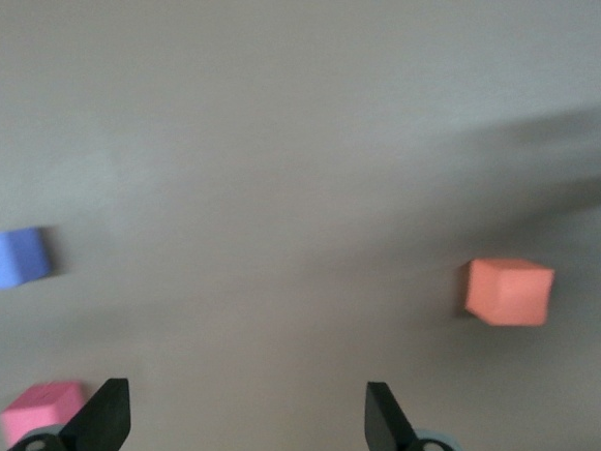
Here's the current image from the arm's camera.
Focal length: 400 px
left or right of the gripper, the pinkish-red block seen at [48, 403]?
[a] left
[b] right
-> [a]
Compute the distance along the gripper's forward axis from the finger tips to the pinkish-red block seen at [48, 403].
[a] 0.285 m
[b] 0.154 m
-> [a]
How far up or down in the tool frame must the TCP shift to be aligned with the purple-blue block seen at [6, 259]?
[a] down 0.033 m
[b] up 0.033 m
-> [b]
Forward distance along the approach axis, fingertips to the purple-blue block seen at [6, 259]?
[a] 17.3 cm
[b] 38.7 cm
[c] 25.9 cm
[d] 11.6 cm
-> [c]
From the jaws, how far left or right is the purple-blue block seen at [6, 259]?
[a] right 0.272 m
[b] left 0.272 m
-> [b]
